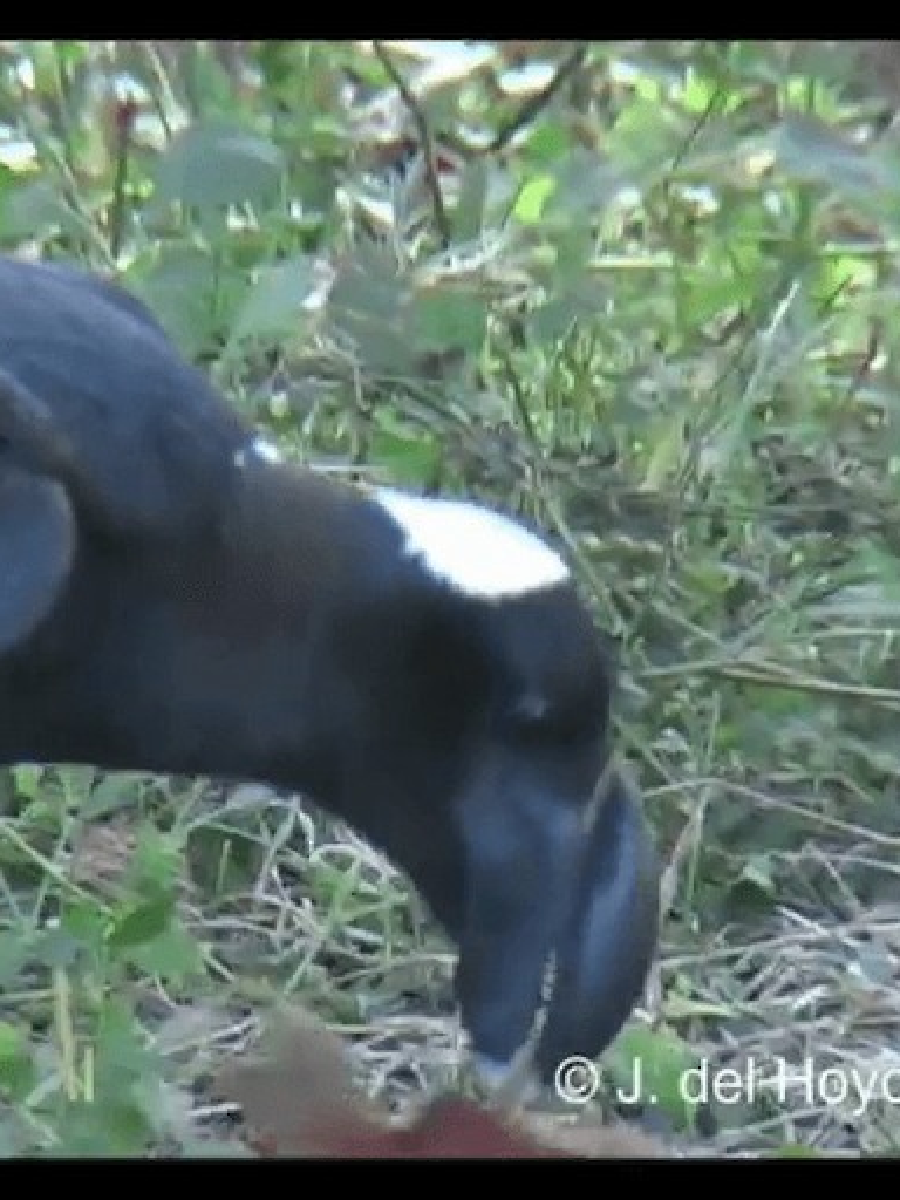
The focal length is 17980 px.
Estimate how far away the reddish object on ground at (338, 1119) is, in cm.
369.6
